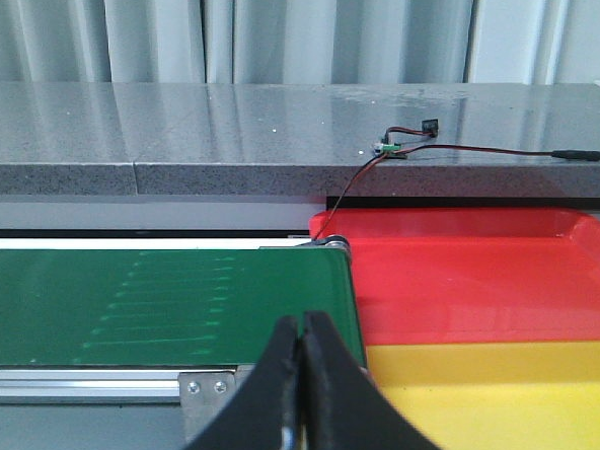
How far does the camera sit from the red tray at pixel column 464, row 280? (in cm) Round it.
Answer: 51 centimetres
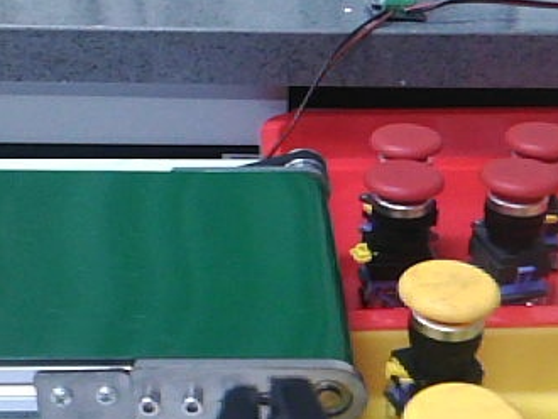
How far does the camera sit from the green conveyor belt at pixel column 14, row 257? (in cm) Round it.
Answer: 34 centimetres
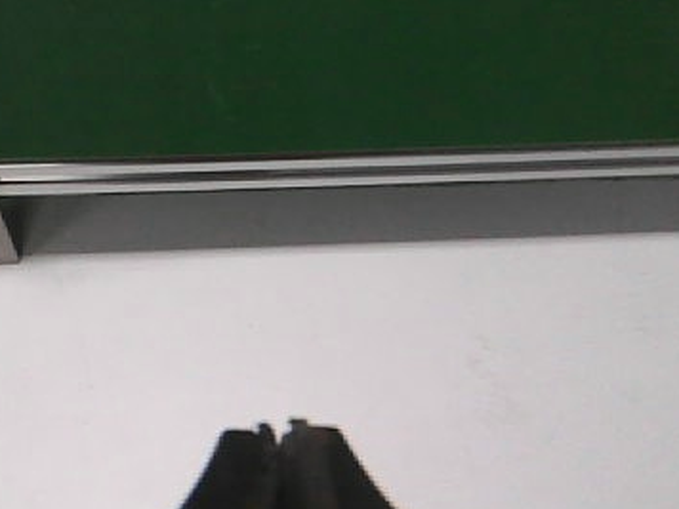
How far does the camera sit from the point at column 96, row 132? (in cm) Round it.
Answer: 32 centimetres
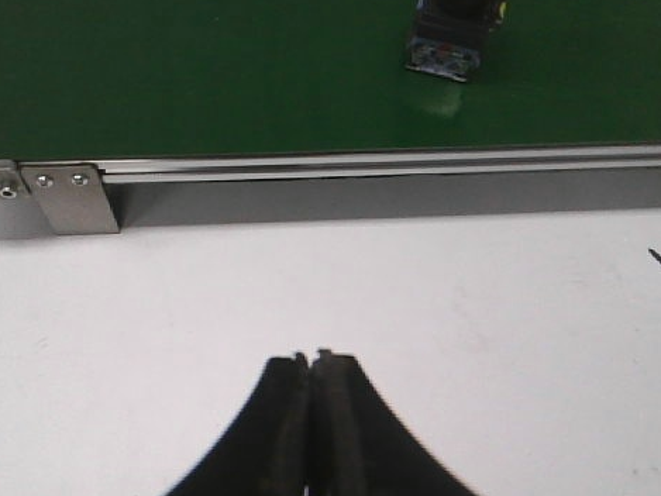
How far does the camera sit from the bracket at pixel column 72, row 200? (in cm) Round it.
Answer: 33 centimetres
